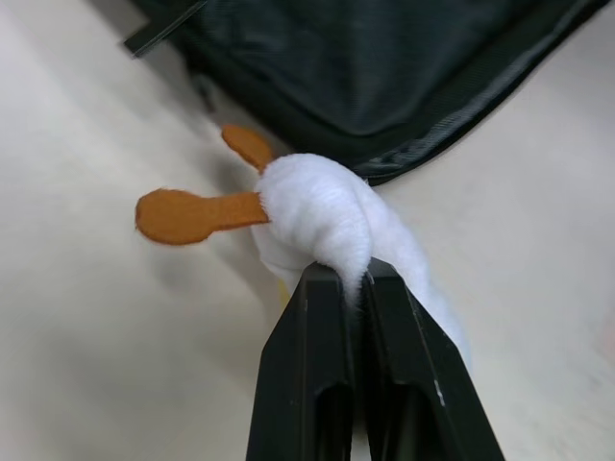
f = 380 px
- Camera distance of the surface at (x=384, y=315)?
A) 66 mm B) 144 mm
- A
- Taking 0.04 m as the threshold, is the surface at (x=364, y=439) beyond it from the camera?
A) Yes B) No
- A
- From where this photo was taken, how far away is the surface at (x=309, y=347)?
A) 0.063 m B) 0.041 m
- A
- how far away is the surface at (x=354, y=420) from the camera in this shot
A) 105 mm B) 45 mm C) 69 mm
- C
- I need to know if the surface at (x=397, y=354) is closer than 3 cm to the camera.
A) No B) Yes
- A
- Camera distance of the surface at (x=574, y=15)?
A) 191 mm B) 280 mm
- A
